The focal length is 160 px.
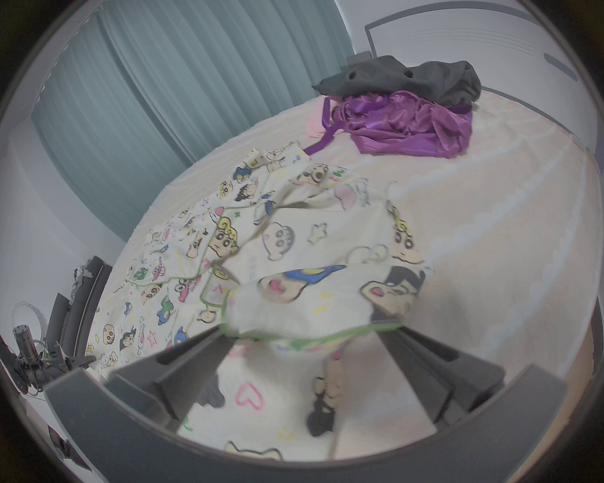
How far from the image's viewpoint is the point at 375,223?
0.462 ft

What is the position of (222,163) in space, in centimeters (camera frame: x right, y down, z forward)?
(-29.5, -29.0, 53.4)

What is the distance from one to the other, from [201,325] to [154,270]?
8.39 inches

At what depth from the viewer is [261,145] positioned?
1.509 ft

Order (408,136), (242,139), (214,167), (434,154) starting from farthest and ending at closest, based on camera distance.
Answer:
(242,139) > (214,167) > (408,136) > (434,154)

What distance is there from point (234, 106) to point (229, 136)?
26.1 centimetres

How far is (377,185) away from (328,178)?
5.7 cm

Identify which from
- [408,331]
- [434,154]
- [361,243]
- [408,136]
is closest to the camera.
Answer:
[408,331]

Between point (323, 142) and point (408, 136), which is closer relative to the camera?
point (408, 136)

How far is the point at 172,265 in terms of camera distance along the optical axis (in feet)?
0.700

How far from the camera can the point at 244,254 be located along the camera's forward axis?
0.179 m

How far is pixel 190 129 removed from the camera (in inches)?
40.68

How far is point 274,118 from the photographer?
776 millimetres

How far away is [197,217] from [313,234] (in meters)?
0.274

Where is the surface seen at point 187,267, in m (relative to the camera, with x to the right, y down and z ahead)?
(-0.155, 0.035, 0.193)

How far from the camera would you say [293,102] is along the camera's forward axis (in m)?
1.112

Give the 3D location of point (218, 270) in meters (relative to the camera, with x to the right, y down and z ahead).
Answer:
(-0.097, 0.034, 0.174)

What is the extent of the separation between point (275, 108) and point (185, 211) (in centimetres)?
128.1

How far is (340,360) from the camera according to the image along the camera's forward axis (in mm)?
89

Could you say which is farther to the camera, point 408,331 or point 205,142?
point 205,142

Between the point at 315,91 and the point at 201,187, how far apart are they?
4.431 feet

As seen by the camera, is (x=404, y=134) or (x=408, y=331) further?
(x=404, y=134)

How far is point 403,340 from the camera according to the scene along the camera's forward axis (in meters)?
0.063
